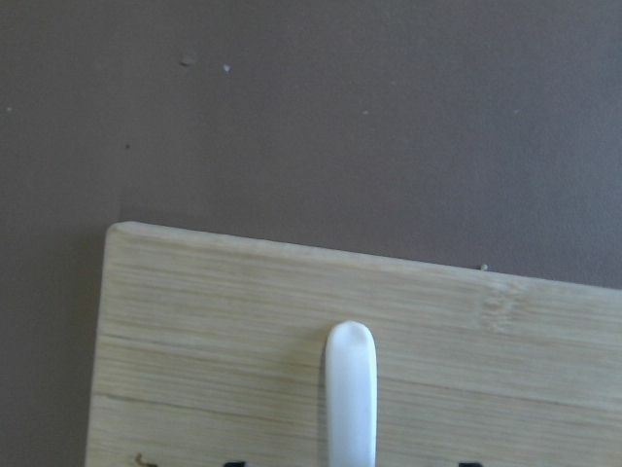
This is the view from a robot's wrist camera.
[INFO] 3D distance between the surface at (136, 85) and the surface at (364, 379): 0.139 metres
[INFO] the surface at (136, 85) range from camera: 0.174 metres
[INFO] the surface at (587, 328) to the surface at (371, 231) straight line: 0.084 metres
